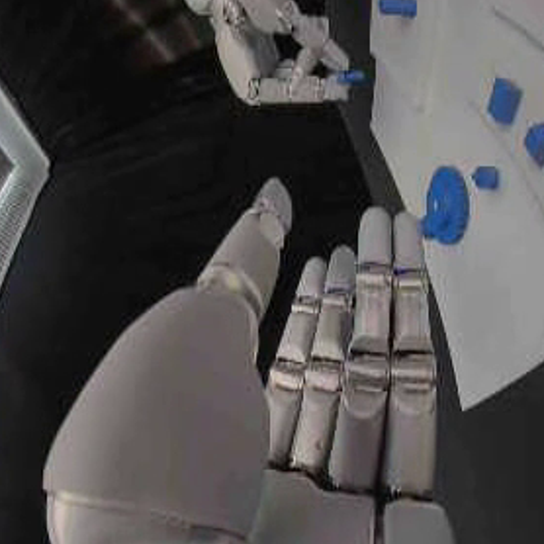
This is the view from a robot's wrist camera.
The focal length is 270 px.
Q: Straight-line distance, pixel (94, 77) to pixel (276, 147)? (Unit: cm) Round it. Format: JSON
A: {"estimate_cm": 115}
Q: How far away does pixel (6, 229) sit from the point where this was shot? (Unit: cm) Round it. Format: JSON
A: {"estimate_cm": 109}
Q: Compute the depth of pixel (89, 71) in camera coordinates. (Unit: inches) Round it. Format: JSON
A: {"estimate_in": 45}
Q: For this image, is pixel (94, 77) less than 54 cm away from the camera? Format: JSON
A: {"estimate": false}
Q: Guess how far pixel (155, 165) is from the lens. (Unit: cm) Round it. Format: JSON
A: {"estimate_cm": 112}
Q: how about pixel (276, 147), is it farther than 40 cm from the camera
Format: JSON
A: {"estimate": true}
